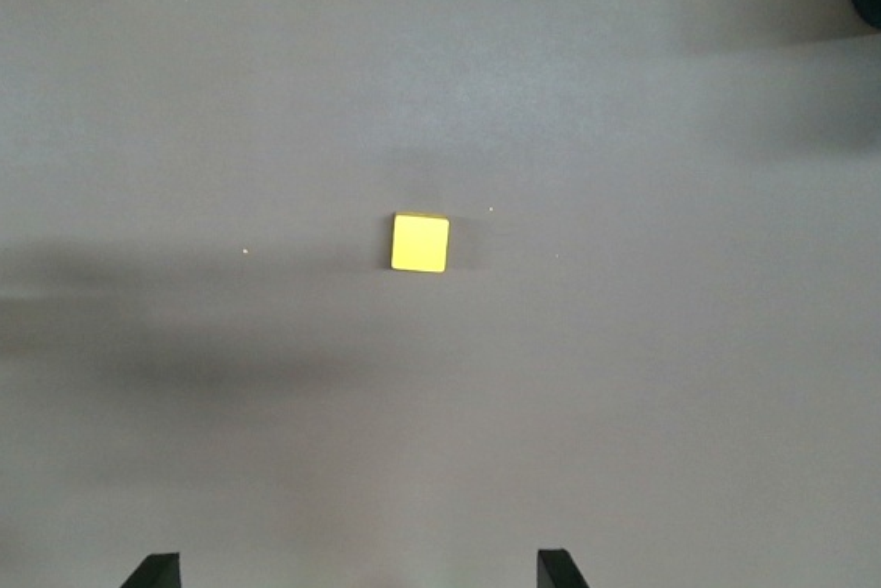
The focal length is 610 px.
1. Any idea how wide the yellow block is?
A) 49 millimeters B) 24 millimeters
A)
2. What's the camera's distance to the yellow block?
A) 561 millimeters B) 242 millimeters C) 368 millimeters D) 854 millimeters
A)
